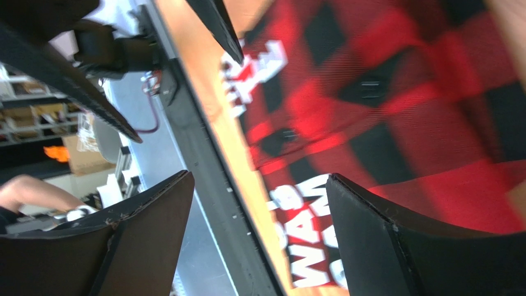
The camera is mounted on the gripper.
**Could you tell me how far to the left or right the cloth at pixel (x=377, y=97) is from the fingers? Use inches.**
Looks like 3 inches to the right.

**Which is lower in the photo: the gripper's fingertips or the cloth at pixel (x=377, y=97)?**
In the photo, the gripper's fingertips appear lower than the cloth at pixel (x=377, y=97).

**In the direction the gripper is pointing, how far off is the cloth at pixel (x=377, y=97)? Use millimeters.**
It's 53 millimeters.

